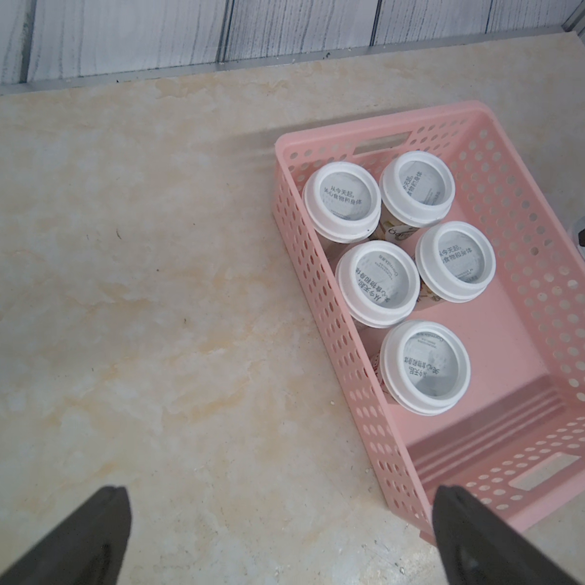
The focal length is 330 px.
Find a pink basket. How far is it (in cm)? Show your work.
Location: (502, 456)
Edge pixels: (335, 374), (567, 233)
Apparent size = sqrt((567 - 335)^2 + (374 - 233)^2) = 271 px
Real size ≈ 25.7 cm
Distance = focal length * real size / apparent size = 330 * 25.7 / 271 = 31.3 cm
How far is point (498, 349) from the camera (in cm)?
35.4
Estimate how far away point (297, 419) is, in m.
0.298
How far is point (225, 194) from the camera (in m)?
0.355
